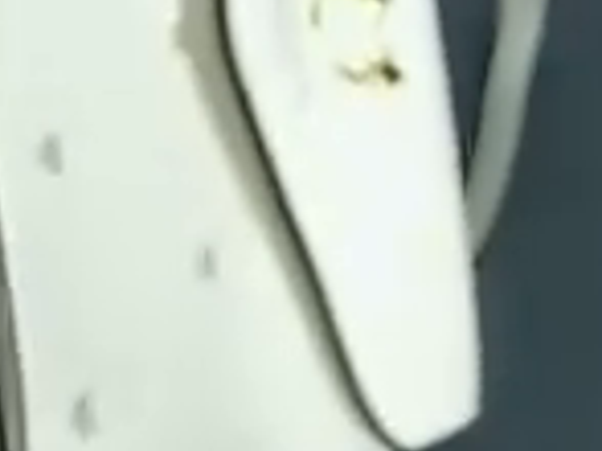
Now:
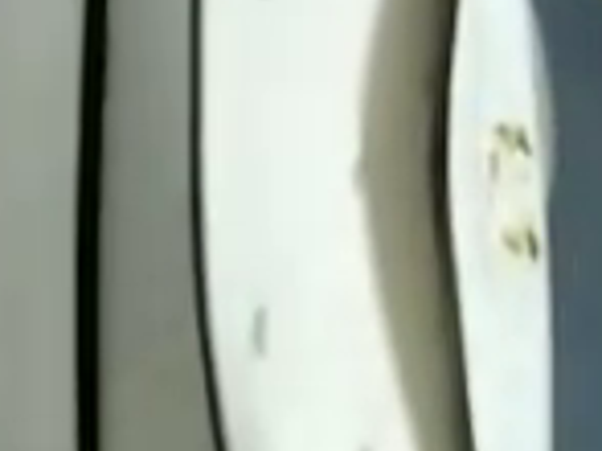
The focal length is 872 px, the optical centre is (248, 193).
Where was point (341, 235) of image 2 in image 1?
[144, 79]
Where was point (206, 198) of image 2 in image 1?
out of view
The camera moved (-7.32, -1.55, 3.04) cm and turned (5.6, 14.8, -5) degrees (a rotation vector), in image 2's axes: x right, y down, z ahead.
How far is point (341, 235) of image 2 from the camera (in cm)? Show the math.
In image 1: (144, 79)
Lens distortion: small
Without the rotation = (144, 79) rotated by (-5.6, -14.8, 5) degrees = (-88, 141)
Disparity in x = -88 - 341 = -429 px
Pixels from centre = -88 - 248 = -336 px
Depth = (focal length · move right - pixels from centre · move ahead) / disparity = (872 · (-7.32) - (-336) · 3.04) / (-429) = (-6383.04 - (-1021.44)) / (-429) = -5361.6 / (-429) = 12.5 cm
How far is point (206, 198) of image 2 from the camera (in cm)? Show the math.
In image 1: out of view, so can't triangulate
Estimated depth ≈ 10.2 cm
